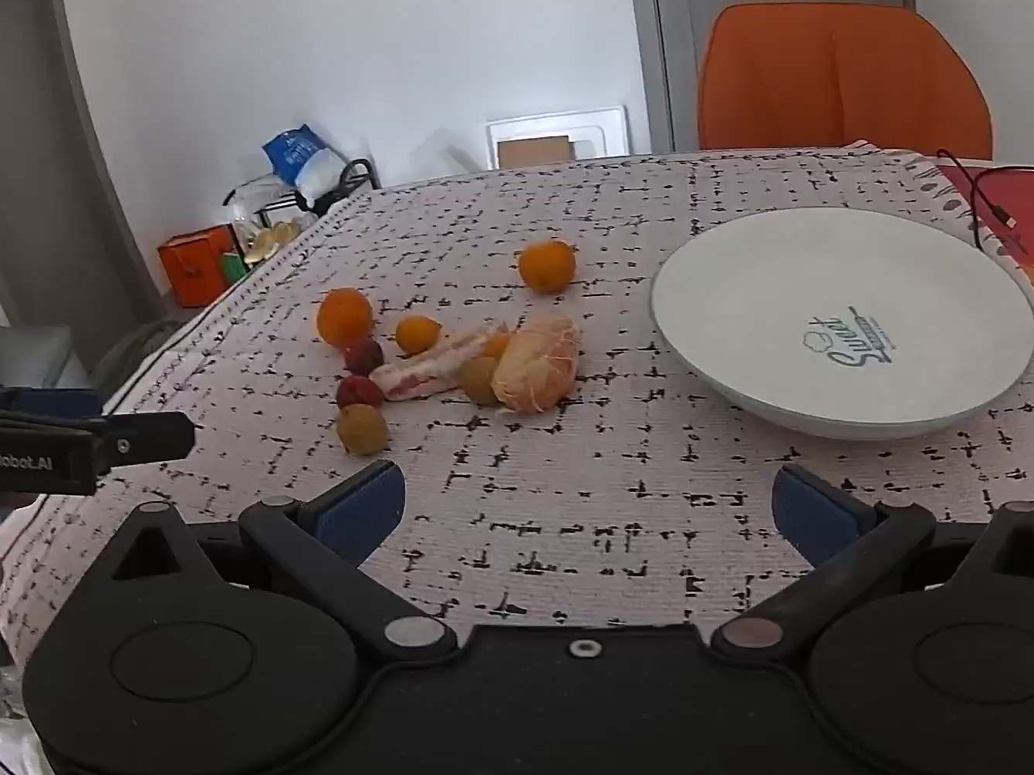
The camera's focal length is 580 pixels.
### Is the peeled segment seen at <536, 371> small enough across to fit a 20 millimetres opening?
no

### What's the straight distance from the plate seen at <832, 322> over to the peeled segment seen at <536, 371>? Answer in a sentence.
It's about 165 millimetres.

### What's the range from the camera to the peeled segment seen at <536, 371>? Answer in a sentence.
The depth is 280 millimetres.

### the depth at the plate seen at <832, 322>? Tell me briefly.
Roughly 302 millimetres from the viewpoint.

